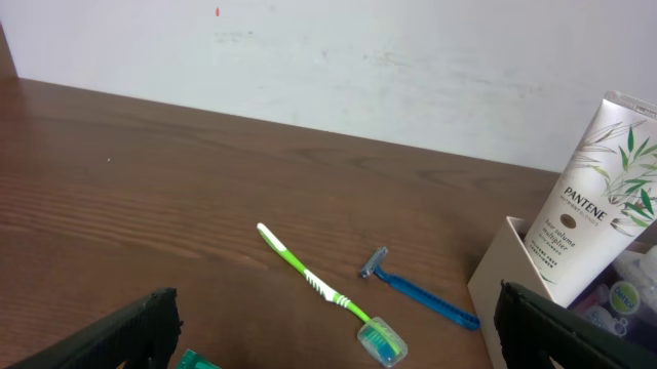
Input: For someone standing across from the camera and looking straight back at it, is the green toothbrush near 382,341 to the left or right of the white tube near 598,210?
A) right B) left
Output: A)
Input: Which side edge, right or left, could the white tube near 598,210 reach only after the longer sideways trip?
A) left B) right
Output: A)
Input: Scanning the image from right to left, would you reach the blue razor near 425,297 after or before the gripper?
A) after B) before
Output: B)
